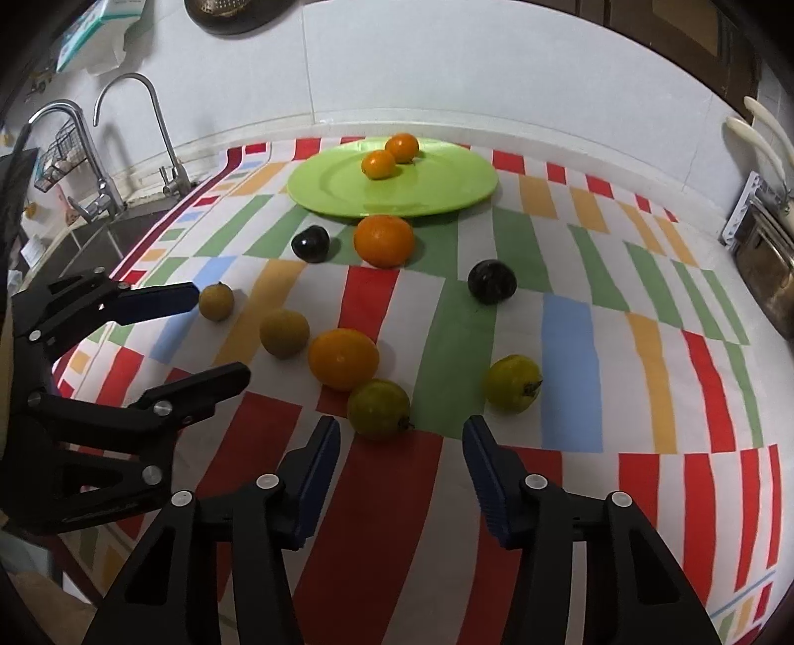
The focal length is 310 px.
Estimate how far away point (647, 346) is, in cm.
16.8
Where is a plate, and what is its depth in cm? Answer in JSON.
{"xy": [447, 177], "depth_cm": 29.1}
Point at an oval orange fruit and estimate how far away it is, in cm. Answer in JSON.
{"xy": [378, 164], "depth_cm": 27.4}
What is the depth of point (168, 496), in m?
0.07
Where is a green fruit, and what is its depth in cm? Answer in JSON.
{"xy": [514, 379], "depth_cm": 13.3}
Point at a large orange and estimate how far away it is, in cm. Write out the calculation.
Position in the image: (381, 238)
Edge pixels: (353, 241), (414, 241)
Size in pixels = 414 - 353 = 61 px
Actual size ≈ 4.1 cm
Depth = focal length × actual size / size in pixels = 310 × 4.1 / 61 = 20.8 cm
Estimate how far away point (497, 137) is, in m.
0.32
